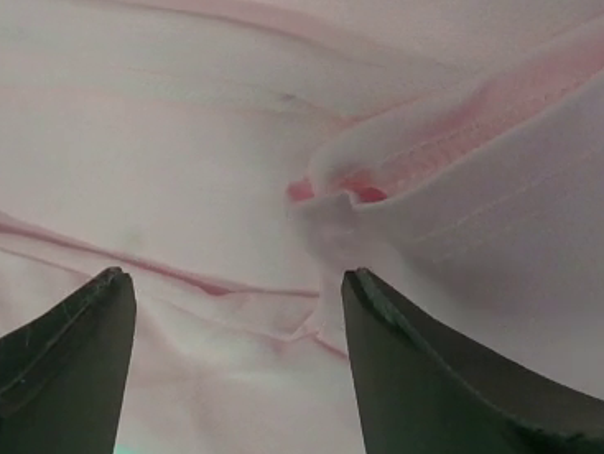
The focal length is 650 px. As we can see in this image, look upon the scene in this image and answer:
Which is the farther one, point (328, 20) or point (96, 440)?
point (328, 20)

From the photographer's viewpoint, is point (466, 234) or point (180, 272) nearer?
point (466, 234)

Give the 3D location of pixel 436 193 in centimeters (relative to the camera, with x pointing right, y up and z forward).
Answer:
(3.5, 0.9, 17.4)

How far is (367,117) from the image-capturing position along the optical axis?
0.175 metres

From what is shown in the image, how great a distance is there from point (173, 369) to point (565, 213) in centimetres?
14.7

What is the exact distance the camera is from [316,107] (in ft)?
0.590

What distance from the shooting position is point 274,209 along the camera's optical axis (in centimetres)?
19.8

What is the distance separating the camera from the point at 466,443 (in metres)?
0.073

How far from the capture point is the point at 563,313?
171 millimetres

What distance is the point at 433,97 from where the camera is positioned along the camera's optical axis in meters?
0.165

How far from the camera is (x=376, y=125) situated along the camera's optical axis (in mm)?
175

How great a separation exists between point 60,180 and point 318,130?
11.0 cm

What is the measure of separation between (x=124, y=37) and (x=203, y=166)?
49mm

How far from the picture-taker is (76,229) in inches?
9.51

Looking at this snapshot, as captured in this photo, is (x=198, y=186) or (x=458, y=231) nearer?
(x=458, y=231)

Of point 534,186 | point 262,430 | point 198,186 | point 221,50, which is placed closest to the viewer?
point 534,186

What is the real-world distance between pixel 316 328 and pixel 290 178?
0.162 ft

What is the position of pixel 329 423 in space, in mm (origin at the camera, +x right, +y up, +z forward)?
(9, -65, 218)

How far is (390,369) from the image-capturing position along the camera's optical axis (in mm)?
107

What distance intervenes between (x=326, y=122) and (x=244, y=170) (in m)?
0.032

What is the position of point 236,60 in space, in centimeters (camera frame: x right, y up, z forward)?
(-1.9, 4.9, 18.6)

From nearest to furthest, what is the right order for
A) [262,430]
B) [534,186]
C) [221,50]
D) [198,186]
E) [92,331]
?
[92,331], [534,186], [221,50], [198,186], [262,430]

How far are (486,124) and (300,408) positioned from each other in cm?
11.4
